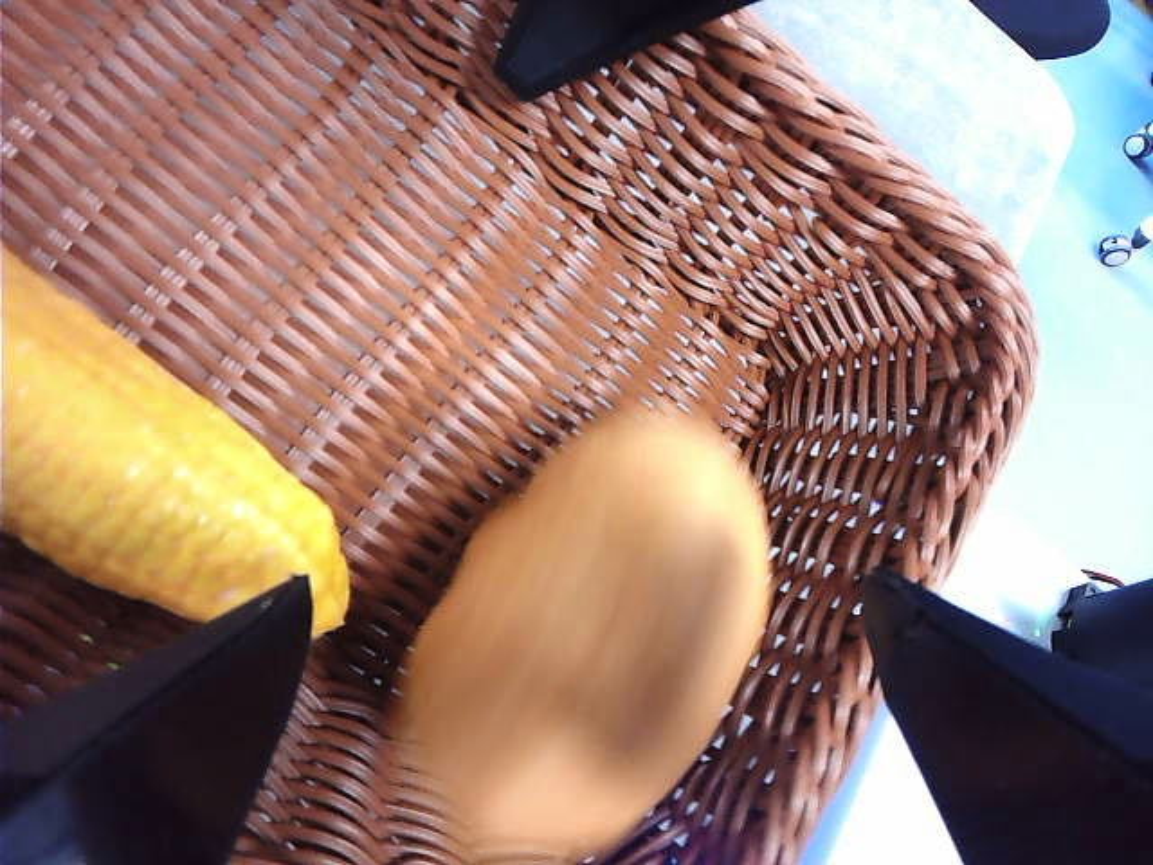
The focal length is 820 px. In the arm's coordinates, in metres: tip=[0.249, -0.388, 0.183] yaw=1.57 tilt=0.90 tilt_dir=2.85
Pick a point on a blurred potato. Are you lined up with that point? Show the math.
Blurred potato: at (586, 669)
Going straight down, the gripper lands at: (462, 704)
Error right in the picture ≈ 0.028 m
Error up in the picture ≈ 0.007 m
Picture right, in the arm's axes = (cos(yaw), sin(yaw)) = (cos(1.57), sin(1.57)) = (0.001, 1.000)
Picture up, in the arm's axes = (-sin(yaw), cos(yaw)) = (-1.000, 0.001)
Move = error right · picture right + error up · picture up = 0.028 · (0.001, 1.000) + 0.007 · (-1.000, 0.001) = (-0.007, 0.028) m
Target = tip + move = (0.249, -0.388) + (-0.007, 0.028) = (0.242, -0.360) m
Distance to move = √((-0.007)² + 0.028²) = 0.029 m
Lined up (within 0.02 m)? 0.029 ≥ 0.02, so no
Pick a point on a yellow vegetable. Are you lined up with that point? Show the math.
Yellow vegetable: at (146, 489)
Going straight down, the gripper lands at: (462, 704)
Error right in the picture ≈ -0.081 m
Error up in the picture ≈ 0.040 m
Picture right, in the arm's axes = (cos(yaw), sin(yaw)) = (cos(1.57), sin(1.57)) = (0.001, 1.000)
Picture up, in the arm's axes = (-sin(yaw), cos(yaw)) = (-1.000, 0.001)
Move = error right · picture right + error up · picture up = -0.081 · (0.001, 1.000) + 0.040 · (-1.000, 0.001) = (-0.040, -0.081) m
Target = tip + move = (0.249, -0.388) + (-0.040, -0.081) = (0.209, -0.469) m
Distance to move = √((-0.040)² + (-0.081)²) = 0.090 m
Lined up (within 0.02 m)? 0.090 ≥ 0.02, so no
